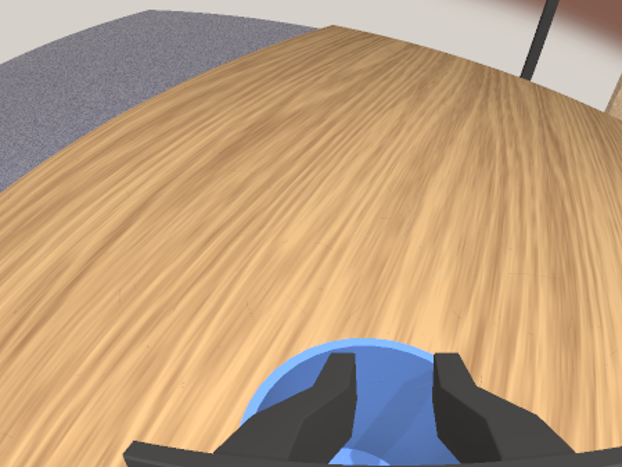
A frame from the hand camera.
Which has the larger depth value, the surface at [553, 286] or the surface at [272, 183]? the surface at [272, 183]
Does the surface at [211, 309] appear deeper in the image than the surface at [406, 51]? no
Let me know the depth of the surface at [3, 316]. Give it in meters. ~0.228m
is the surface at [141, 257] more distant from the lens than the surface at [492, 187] no
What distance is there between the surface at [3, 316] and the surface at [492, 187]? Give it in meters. ~0.444m
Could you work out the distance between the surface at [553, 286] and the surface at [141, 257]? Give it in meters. ~0.315m
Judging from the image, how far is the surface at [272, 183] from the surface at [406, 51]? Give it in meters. ~0.595m
